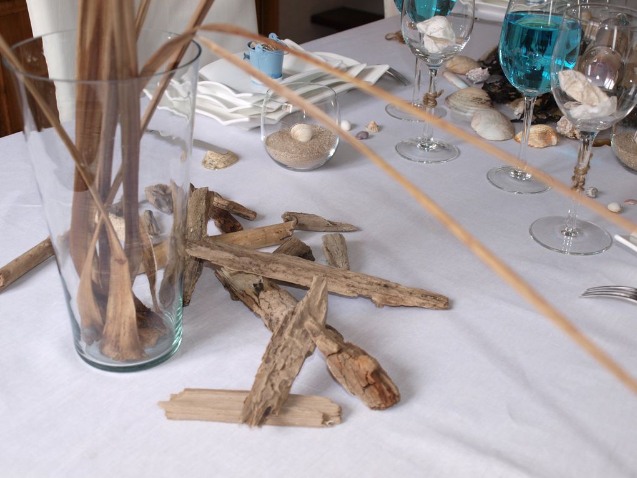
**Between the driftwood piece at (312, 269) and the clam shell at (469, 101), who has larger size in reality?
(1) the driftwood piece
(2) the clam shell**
(1)

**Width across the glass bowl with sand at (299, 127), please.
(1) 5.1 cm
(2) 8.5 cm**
(2)

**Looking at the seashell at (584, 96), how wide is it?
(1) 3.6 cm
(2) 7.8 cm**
(1)

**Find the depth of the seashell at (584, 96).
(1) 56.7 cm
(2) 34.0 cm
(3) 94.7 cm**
(3)

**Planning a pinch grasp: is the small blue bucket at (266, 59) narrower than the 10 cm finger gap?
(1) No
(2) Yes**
(2)

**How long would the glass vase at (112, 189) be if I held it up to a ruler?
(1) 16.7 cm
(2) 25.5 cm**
(2)

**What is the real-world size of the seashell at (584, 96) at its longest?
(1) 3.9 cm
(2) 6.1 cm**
(2)

